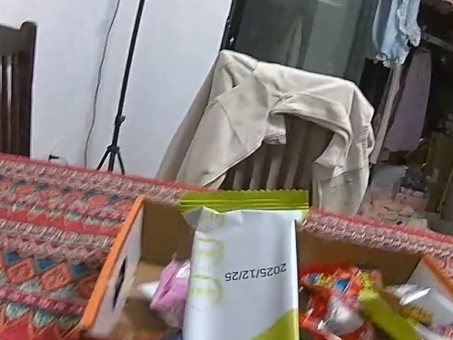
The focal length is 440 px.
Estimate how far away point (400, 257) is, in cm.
47.6
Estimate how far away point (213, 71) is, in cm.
118.7
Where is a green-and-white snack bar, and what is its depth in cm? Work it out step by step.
Location: (241, 303)
Opposite edges: (182, 326), (297, 328)
Size in the image = √((297 − 182)² + (328 − 326)²) = 115 px
Actual size ≈ 3.7 cm
Depth = focal length × actual size / size in the image = 440 × 3.7 / 115 = 14.2 cm
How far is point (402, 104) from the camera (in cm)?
323.6
